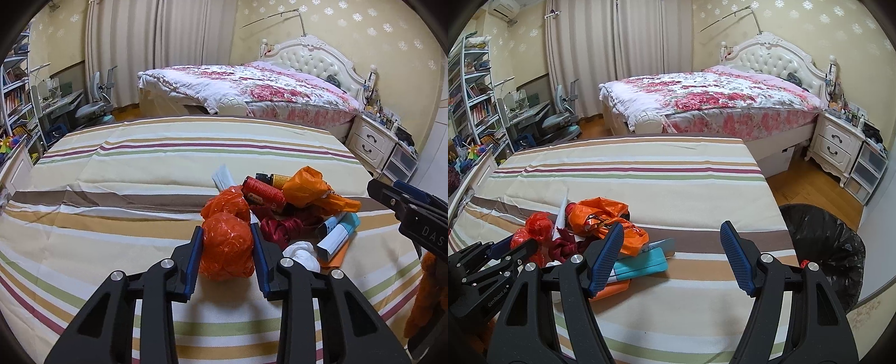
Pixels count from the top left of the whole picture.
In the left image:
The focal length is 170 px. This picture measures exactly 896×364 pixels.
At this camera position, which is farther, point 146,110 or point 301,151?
point 146,110

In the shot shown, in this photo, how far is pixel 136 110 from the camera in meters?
2.180

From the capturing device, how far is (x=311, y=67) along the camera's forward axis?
1687mm

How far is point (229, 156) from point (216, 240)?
0.179m

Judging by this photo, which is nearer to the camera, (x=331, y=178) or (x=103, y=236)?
(x=103, y=236)

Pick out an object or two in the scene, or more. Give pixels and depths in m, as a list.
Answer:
- flowered bed [251,86]: 0.640 m
- striped table [126,173]: 0.215 m
- crumpled red bag [227,249]: 0.098 m

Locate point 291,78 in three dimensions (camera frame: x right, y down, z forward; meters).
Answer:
(0.724, -1.202, 1.514)

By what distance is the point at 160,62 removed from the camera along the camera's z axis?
196.1 cm

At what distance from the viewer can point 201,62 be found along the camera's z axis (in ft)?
7.687

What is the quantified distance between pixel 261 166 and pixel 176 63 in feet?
9.326

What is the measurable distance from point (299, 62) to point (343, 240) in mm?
2633

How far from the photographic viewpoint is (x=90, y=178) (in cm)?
19.9

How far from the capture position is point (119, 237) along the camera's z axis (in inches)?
5.72

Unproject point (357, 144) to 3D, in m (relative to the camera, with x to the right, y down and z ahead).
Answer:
(1.395, -0.469, 1.385)

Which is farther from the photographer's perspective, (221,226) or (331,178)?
(331,178)

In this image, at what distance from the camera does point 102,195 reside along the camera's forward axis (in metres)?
0.180

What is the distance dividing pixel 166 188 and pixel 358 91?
233.2cm

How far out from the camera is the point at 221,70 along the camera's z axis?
115.2 cm
